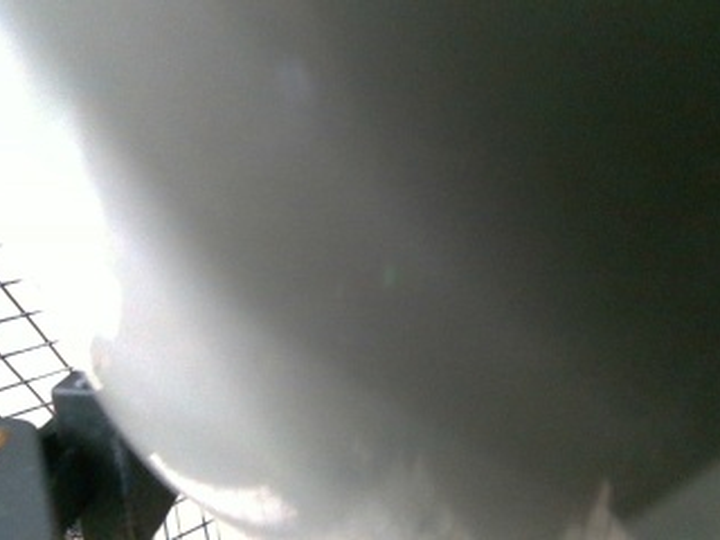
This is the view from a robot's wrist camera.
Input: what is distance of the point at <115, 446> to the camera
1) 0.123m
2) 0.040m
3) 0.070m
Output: 3
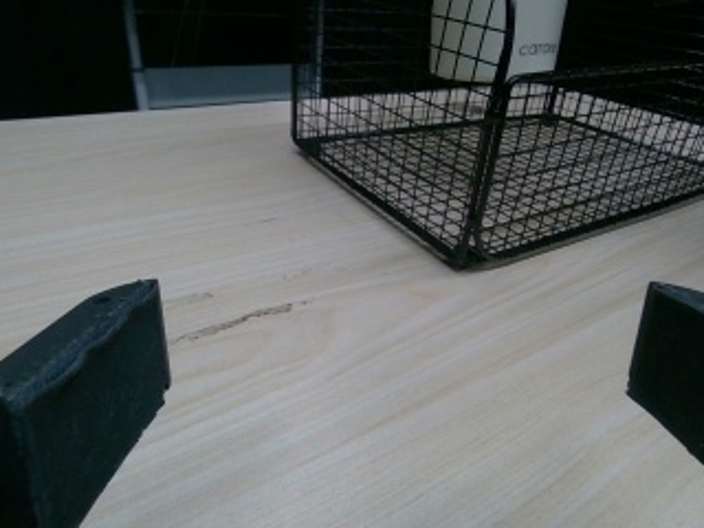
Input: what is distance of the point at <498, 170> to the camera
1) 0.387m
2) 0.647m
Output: 1
